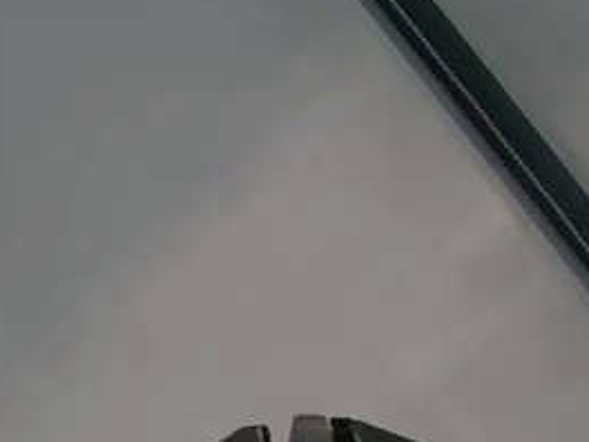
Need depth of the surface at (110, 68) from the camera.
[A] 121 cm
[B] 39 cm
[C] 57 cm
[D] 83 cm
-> D
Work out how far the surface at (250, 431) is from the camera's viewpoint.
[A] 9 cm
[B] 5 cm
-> A
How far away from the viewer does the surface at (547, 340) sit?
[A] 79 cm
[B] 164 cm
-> A
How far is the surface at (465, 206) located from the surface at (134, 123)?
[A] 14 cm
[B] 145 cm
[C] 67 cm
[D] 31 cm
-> D
